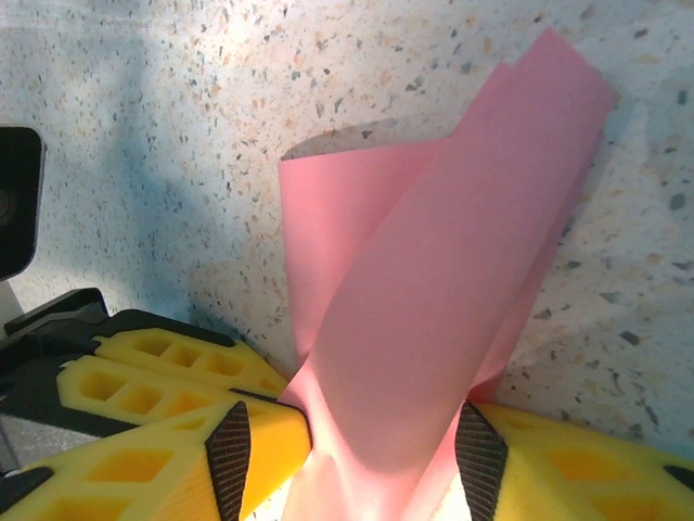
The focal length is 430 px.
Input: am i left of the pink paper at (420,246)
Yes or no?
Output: Yes
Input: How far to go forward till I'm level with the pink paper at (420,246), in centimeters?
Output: The pink paper at (420,246) is 0.9 centimeters ahead.
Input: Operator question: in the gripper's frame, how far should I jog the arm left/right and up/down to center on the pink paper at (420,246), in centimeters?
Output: The gripper should go 1.3 centimeters to the right and 3.8 centimeters up.
